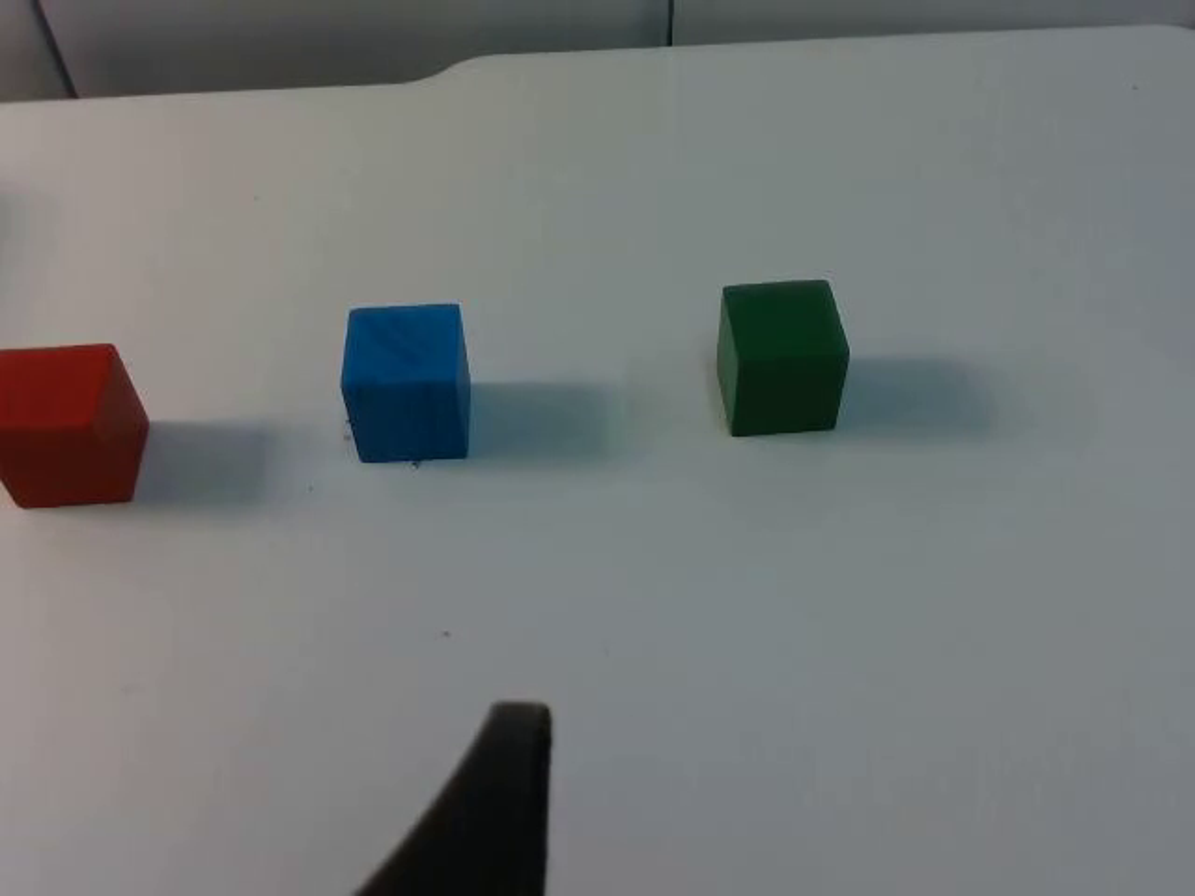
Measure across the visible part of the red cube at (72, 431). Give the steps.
Actual span ≈ 6.9 cm
Opposite edges: (68, 346), (77, 504)
Apparent span = √((77 − 68)² + (504 − 346)²) = 158 px
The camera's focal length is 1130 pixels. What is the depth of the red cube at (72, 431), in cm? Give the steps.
Distance = focal length × actual span / apparent span = 1130 × 6.9 / 158 = 49.3 cm
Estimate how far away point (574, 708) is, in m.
0.43
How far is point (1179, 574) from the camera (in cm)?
46.8
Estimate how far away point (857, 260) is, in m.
0.60
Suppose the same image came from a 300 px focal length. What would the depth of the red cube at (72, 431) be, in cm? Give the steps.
Distance = focal length × actual span / apparent span = 300 × 6.9 / 158 = 13.1 cm
